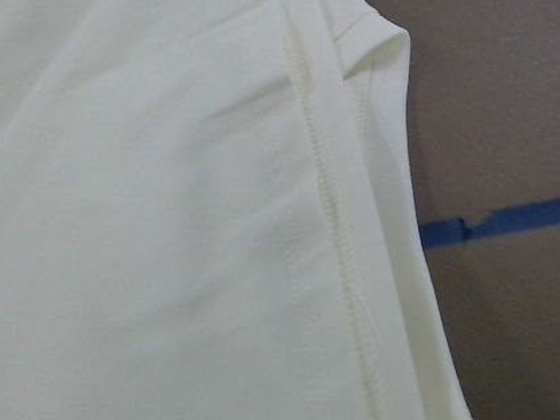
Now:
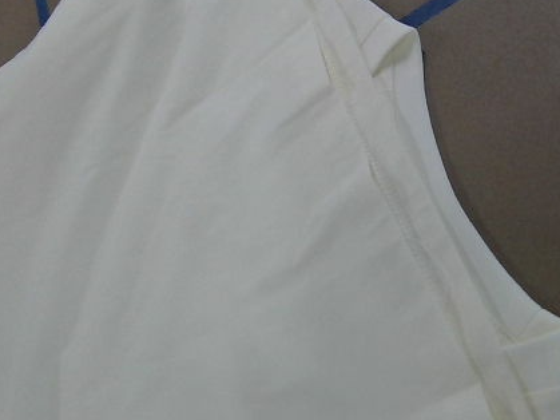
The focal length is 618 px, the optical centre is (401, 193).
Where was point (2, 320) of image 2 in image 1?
out of view
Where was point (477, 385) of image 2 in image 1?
out of view
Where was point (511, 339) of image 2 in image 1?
out of view
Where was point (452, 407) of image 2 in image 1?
out of view
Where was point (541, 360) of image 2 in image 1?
out of view
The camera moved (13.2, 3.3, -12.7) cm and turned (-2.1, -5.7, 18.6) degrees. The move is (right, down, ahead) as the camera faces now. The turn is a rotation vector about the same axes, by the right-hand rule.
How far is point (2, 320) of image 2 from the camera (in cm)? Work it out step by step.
Same point in image 1: out of view, so can't triangulate
Depth by eye ≈ 38.5 cm
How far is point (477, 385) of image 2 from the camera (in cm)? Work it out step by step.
Same point in image 1: out of view, so can't triangulate
Depth by eye ≈ 26.5 cm
